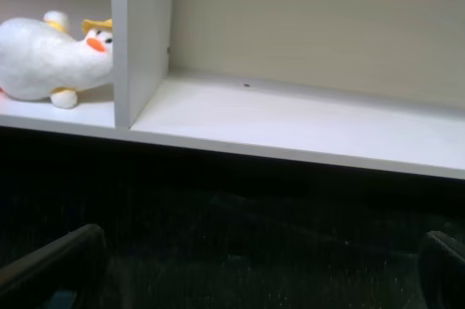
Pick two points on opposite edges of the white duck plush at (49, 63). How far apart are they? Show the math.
Actual span ≈ 8.1 cm
Opposite edges: (48, 97), (51, 12)
Apparent span = √((51 − 48)² + (97 − 12)²) = 85 px
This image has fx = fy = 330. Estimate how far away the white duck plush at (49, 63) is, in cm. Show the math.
Depth = focal length × actual span ÷ apparent span = 330 × 8.1 ÷ 85 = 31.4 cm
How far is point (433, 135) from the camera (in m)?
0.419
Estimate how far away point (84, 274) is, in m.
0.085
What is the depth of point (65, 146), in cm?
43.4
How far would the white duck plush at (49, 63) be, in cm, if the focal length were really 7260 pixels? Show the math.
Depth = focal length × actual span ÷ apparent span = 7260 × 8.1 ÷ 85 = 691.8 cm
